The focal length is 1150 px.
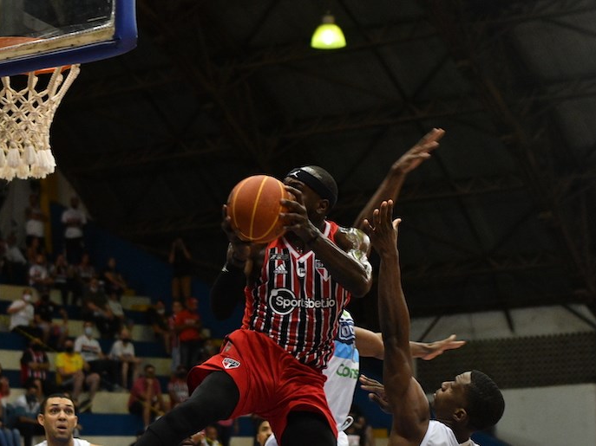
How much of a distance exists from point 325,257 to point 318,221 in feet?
1.41

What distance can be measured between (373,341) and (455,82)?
39.4 feet

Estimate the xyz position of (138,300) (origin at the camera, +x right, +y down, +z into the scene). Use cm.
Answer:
(-302, 146, 2184)

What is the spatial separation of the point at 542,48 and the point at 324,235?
1334cm

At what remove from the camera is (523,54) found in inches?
702

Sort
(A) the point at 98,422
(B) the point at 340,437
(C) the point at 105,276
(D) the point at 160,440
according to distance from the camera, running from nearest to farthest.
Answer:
(D) the point at 160,440 → (B) the point at 340,437 → (A) the point at 98,422 → (C) the point at 105,276

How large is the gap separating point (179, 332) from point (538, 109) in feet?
22.7

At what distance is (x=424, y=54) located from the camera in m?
18.4

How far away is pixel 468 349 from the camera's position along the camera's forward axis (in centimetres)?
2181

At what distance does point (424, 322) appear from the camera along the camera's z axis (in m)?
22.6

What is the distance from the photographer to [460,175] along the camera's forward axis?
19971mm

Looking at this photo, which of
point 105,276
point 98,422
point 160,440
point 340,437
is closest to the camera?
point 160,440

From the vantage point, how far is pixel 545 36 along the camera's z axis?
17419 millimetres

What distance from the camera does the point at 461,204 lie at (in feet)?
67.3

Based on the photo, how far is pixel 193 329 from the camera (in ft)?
63.0

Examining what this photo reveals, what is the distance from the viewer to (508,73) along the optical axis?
693 inches

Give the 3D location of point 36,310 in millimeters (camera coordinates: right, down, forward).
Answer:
(-4198, 1404, 18521)

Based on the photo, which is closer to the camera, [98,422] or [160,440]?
[160,440]

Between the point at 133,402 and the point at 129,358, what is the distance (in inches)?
44.2

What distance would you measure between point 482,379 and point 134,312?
16.2 meters

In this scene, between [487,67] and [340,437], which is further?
[487,67]

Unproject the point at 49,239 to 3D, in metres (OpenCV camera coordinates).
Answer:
(-4.69, 0.31, 21.79)

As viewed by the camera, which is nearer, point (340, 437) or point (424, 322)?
point (340, 437)
